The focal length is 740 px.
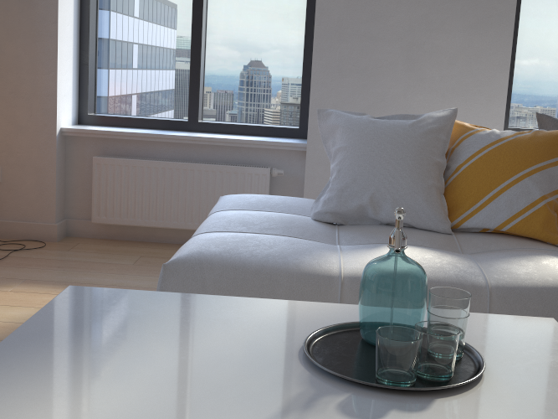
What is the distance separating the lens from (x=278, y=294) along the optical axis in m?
2.06

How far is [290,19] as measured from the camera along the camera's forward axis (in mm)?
4169

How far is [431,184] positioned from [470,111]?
1282mm

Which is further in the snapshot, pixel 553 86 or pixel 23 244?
pixel 553 86

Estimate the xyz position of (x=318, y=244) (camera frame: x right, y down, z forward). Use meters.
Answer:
(0.12, 0.11, 2.33)

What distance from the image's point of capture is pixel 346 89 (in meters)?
3.76

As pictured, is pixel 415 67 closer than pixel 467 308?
No

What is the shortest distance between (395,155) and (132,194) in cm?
179

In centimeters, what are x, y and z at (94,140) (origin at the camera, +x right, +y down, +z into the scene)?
(-100, -37, 403)

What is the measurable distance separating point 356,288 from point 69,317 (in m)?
0.85

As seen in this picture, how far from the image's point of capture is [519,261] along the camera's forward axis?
7.25ft

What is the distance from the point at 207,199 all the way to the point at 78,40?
1.16m

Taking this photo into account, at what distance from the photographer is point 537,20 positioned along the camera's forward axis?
4.10 metres

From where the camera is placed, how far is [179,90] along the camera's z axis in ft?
14.0

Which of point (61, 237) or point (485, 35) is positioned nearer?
point (485, 35)

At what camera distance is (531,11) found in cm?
409

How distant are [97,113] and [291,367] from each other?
10.9ft

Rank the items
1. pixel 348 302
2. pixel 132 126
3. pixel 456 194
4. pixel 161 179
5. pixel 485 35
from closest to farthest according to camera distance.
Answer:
pixel 348 302 < pixel 456 194 < pixel 485 35 < pixel 161 179 < pixel 132 126

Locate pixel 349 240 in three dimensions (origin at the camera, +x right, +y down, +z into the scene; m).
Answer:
(0.24, 0.11, 2.49)

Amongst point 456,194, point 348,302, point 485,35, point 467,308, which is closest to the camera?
point 467,308

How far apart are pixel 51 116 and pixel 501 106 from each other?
2314mm

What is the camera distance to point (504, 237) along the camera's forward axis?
2.54 m

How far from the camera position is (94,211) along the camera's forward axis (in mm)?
3987
